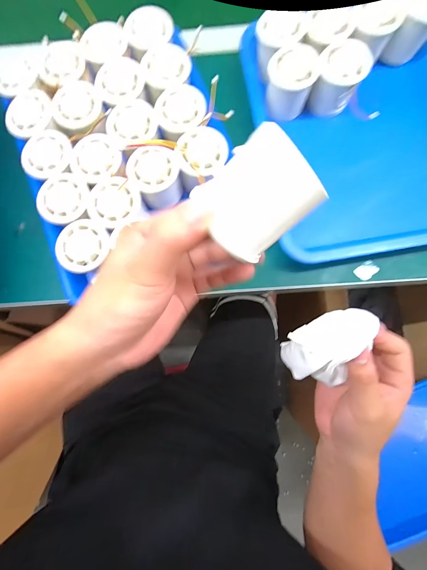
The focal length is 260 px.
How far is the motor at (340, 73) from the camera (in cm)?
32.6
